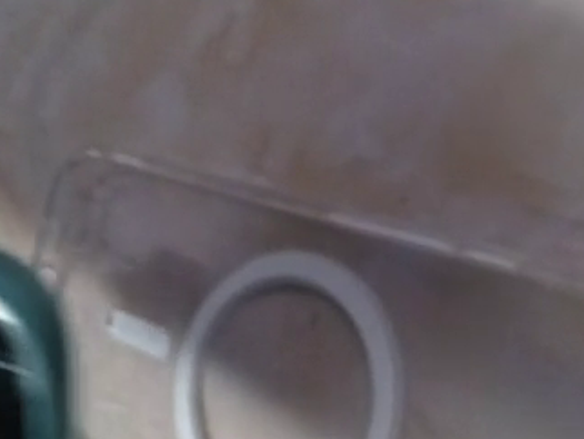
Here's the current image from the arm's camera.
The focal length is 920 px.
the surface at [325, 55] camera depth: 7.4 inches.
the surface at [26, 207] z distance from camera: 9.5 inches.
the surface at [222, 305] distance from viewpoint: 7.6 inches.
the surface at [347, 403] camera distance: 6.7 inches.
spatial distance the surface at [274, 265] to the surface at [153, 349]: 1.5 inches.
real distance the surface at [427, 117] to the surface at [222, 305]: 2.3 inches.
the surface at [274, 265] camera distance: 7.3 inches.
